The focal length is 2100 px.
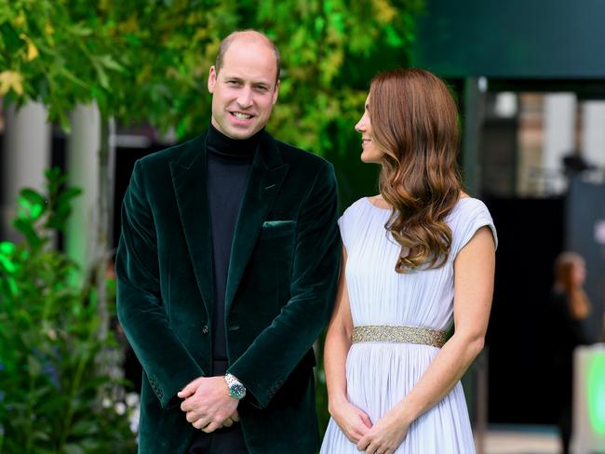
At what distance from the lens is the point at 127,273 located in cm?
534

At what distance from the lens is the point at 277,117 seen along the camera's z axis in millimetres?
10637

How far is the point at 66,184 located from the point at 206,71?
23.5 ft

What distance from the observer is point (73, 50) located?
799cm

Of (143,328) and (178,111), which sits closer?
(143,328)

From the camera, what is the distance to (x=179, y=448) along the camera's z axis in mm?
5174

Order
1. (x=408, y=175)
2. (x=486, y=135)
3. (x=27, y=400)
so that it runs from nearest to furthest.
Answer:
1. (x=408, y=175)
2. (x=27, y=400)
3. (x=486, y=135)

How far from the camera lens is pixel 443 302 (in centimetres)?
525

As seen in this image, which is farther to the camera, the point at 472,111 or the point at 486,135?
the point at 486,135

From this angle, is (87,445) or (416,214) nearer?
(416,214)

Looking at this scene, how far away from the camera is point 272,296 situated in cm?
521

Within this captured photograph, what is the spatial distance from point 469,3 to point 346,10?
727 mm

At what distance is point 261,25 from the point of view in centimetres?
1065

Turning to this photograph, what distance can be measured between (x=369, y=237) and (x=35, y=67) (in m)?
2.53

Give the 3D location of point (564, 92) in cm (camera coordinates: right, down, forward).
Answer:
(125, -64, 1000)

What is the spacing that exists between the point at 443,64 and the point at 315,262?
15.4ft

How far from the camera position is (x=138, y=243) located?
5.29 meters

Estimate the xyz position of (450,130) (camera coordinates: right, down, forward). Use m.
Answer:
(0.37, -0.24, 5.19)

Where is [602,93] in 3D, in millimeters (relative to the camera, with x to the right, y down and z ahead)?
(1448, -644, 10106)

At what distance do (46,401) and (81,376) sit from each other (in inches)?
11.4

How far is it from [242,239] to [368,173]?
5.41 metres

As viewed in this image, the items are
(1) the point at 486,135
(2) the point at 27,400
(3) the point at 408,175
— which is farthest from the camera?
(1) the point at 486,135

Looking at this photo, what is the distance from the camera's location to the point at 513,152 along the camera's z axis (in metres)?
34.3
